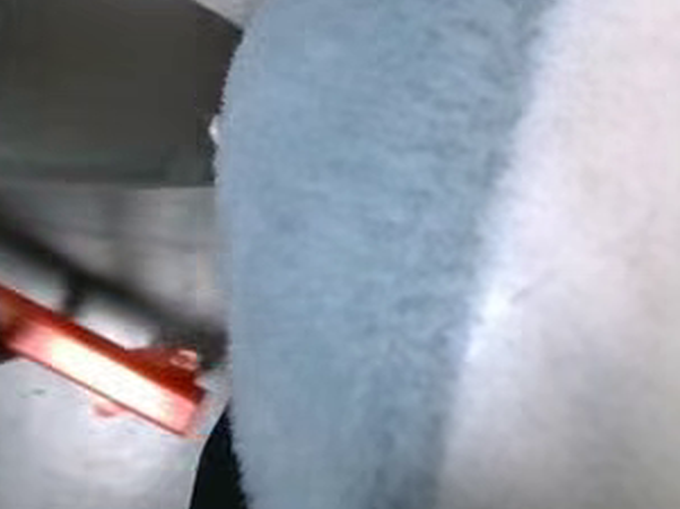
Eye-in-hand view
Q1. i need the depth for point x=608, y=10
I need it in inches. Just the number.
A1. 2.3

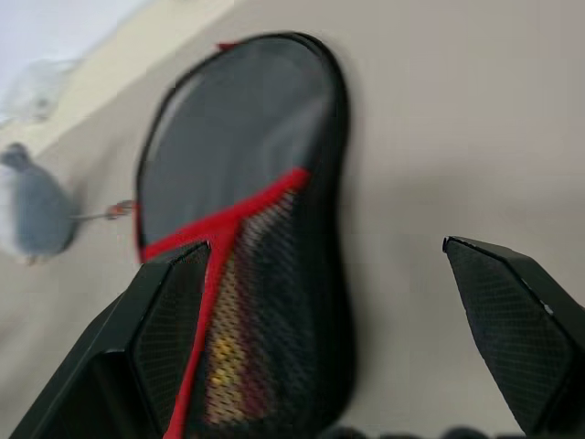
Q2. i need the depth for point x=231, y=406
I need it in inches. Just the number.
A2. 6.3

